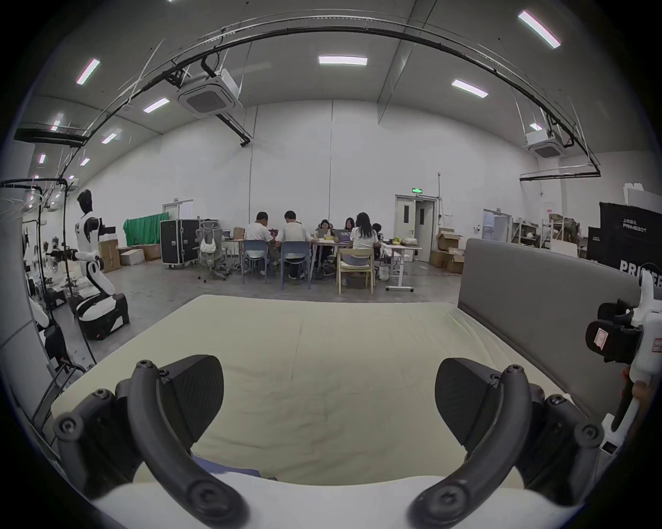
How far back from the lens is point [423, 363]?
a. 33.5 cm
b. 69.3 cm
b
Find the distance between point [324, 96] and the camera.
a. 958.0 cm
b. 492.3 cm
b
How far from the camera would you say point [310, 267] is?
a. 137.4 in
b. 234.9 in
a
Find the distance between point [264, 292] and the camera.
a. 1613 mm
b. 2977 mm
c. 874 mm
b
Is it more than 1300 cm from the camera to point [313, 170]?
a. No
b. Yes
a
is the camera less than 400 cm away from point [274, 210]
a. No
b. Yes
a
